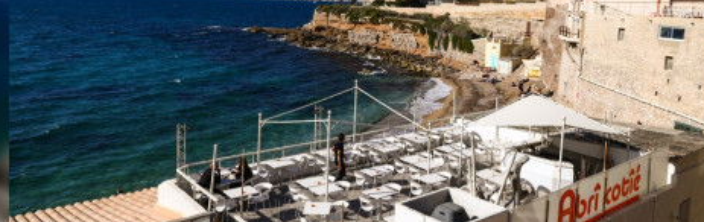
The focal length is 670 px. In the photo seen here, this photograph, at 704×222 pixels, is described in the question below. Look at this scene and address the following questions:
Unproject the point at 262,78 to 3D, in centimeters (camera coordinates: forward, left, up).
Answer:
(5246, 681, 264)

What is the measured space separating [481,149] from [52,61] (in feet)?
186

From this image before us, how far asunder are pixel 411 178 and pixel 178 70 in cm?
4858

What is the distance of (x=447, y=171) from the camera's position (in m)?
12.1

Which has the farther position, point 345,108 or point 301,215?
point 345,108

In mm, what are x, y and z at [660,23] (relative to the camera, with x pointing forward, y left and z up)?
(22778, -11019, 3109)

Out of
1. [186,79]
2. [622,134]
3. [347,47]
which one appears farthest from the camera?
[347,47]

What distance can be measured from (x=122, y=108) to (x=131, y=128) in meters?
5.65

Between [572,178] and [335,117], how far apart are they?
26.4m

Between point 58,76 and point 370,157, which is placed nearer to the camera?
point 370,157

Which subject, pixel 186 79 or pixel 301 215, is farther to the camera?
pixel 186 79

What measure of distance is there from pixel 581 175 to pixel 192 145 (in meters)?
23.7

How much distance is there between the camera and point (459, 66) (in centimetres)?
5618

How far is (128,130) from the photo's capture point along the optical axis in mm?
35724

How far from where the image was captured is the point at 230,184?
10.7 meters

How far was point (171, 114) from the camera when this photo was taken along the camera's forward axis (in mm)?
39285

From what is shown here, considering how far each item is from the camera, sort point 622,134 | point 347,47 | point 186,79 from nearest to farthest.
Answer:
point 622,134
point 186,79
point 347,47

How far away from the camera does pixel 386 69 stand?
56.4 metres

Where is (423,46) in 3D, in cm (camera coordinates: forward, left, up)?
(6479, -720, 642)

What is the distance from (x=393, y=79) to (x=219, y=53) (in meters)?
24.7

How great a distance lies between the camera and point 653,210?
436 inches

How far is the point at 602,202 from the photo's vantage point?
9793 mm

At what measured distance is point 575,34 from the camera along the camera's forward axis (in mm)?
28328
